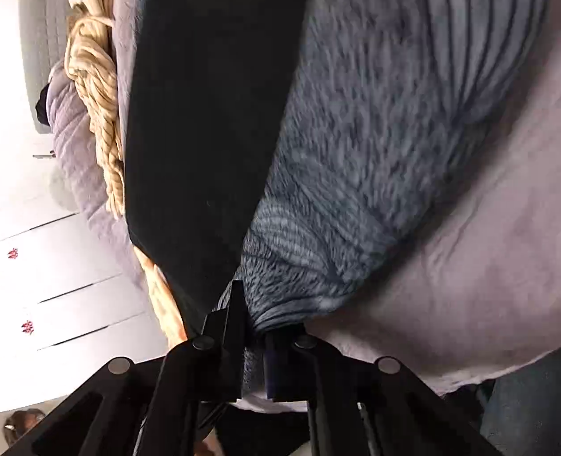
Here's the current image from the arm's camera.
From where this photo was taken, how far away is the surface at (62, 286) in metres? Depth: 1.69 m.
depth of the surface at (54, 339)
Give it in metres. The camera is 1.50 m from the surface at (54, 339).
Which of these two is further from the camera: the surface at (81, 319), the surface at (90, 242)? It would be the surface at (90, 242).
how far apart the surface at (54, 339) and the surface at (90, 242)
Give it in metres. approx 0.92 m
